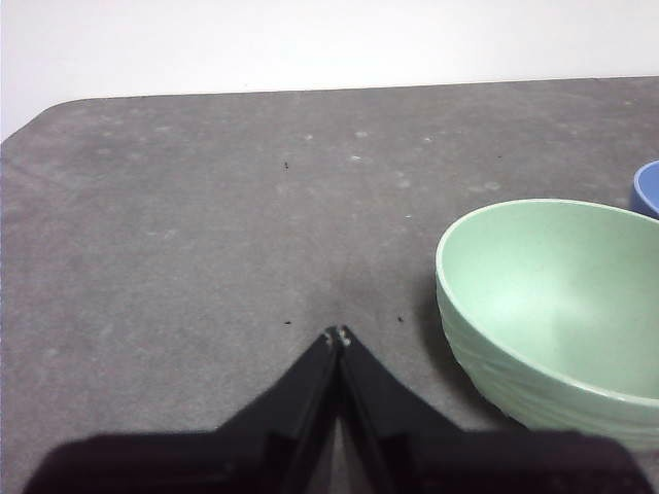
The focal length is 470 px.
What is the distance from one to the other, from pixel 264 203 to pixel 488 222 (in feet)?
0.760

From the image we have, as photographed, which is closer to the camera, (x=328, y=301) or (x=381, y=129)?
(x=328, y=301)

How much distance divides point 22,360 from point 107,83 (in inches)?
22.16

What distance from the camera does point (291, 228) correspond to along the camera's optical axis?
405 millimetres

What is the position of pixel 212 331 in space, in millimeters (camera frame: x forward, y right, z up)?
(302, -81, -54)

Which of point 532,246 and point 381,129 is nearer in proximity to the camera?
point 532,246

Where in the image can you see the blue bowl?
(648, 187)

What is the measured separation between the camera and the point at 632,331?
10.54 inches

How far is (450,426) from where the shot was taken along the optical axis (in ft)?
0.263

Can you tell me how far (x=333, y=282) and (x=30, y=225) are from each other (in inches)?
10.99

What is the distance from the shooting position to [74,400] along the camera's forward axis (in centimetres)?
26.0

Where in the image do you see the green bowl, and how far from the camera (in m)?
(556,310), 0.294 m

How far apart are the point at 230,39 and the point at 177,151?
10.09 inches

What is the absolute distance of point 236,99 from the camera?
2.357ft

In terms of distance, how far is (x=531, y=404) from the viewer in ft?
0.631

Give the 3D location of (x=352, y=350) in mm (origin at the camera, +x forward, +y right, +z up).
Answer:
(114, 4, -25)

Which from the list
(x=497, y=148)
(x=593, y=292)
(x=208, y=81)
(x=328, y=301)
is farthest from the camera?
(x=208, y=81)

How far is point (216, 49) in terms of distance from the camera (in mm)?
711

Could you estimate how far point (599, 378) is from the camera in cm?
25.9
